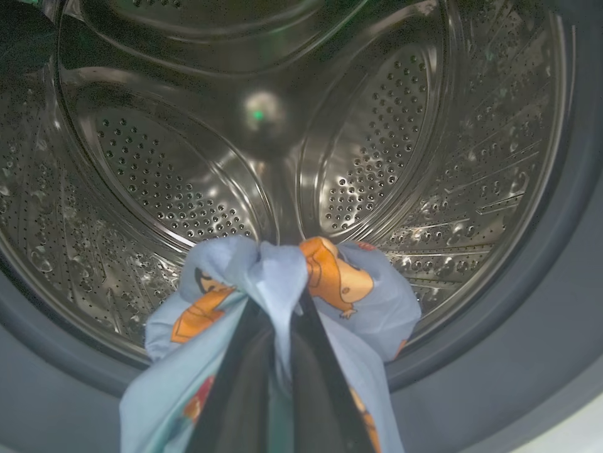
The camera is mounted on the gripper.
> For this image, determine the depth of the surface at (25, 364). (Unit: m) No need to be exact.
about 0.14 m
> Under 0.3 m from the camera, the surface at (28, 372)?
yes
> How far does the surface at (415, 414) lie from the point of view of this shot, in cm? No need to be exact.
about 19 cm
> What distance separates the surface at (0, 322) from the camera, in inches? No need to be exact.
about 6 in
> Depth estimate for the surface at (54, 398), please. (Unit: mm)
about 146 mm
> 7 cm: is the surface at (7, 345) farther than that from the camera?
yes
